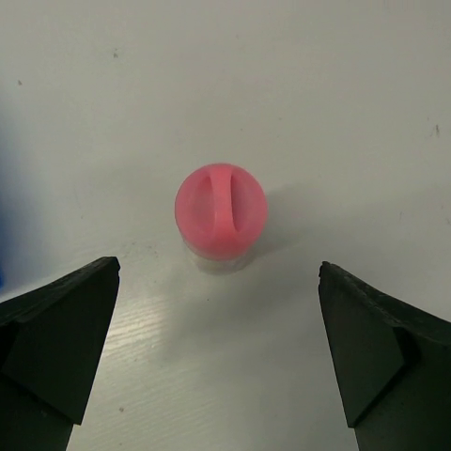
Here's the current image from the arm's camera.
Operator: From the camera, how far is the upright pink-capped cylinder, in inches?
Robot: 6.2 inches.
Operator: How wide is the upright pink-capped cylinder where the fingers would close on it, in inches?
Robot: 1.6 inches.
